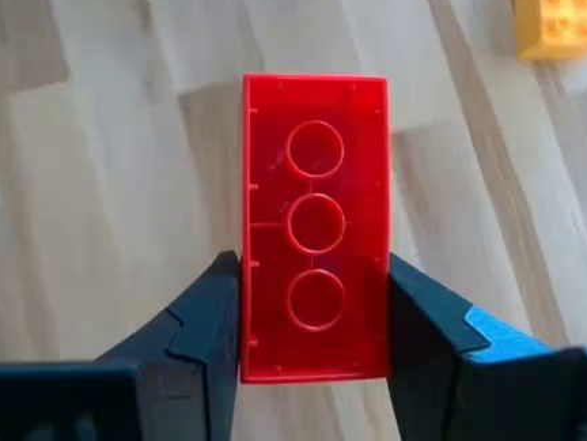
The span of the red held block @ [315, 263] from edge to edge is 3.0 centimeters.
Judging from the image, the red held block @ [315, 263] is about 6.3 centimeters long.
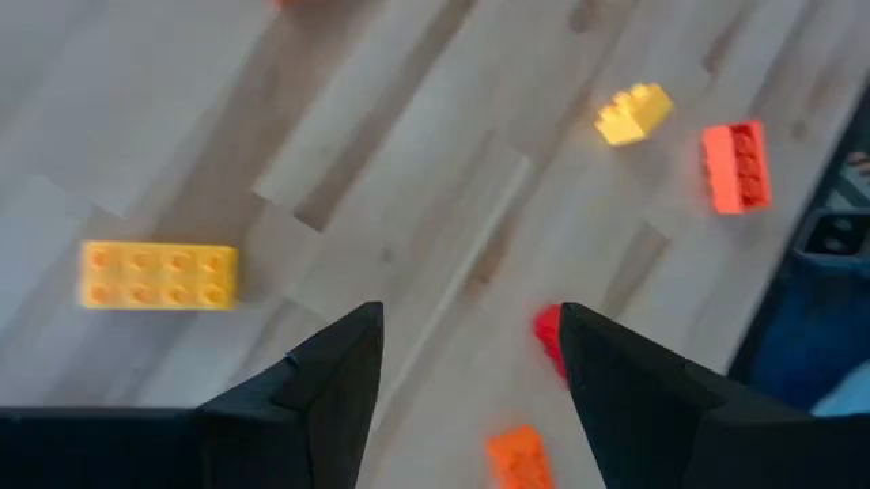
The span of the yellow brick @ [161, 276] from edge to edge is 3.1 centimeters.
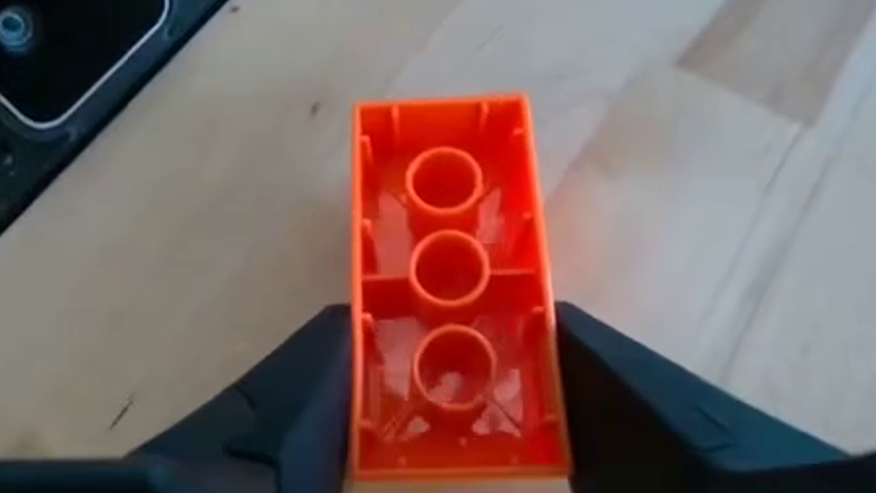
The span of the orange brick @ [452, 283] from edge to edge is 3.1 centimeters.
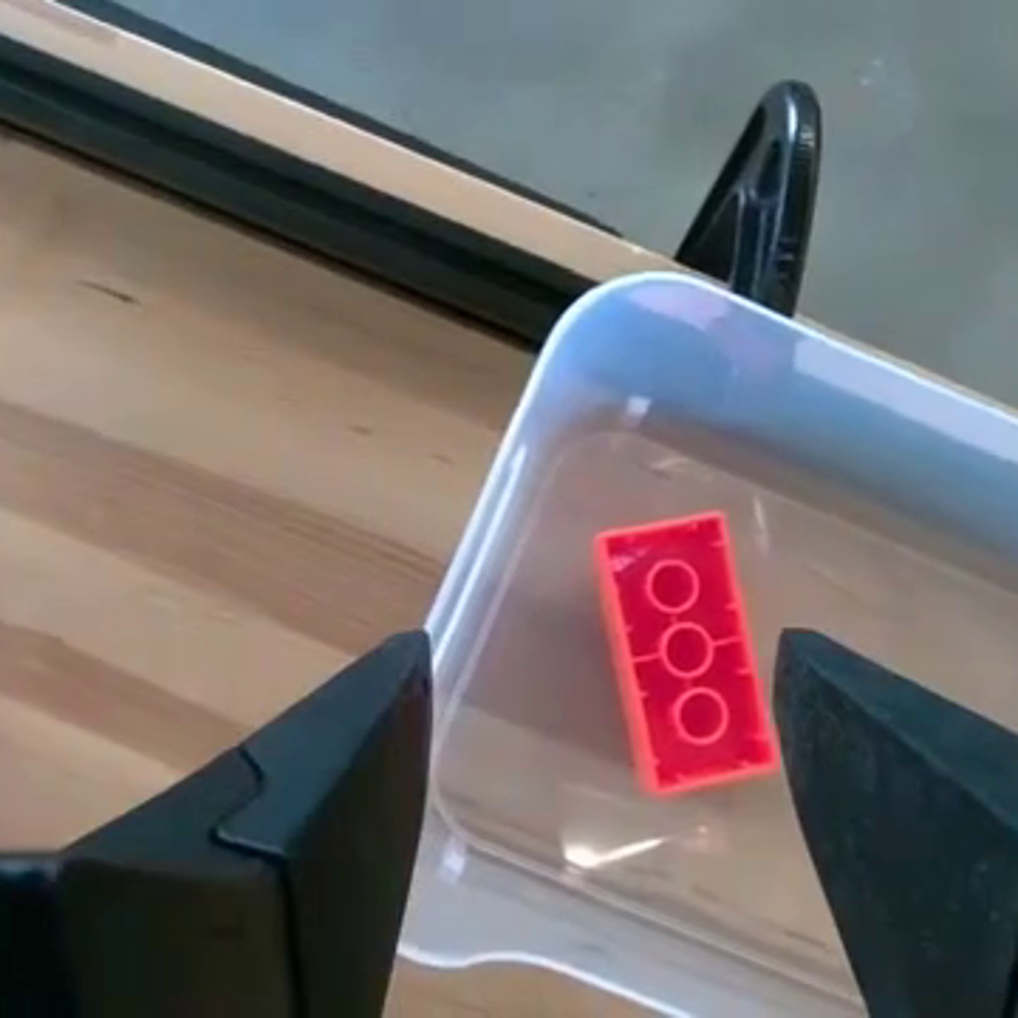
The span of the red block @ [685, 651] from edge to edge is 3.4 centimeters.
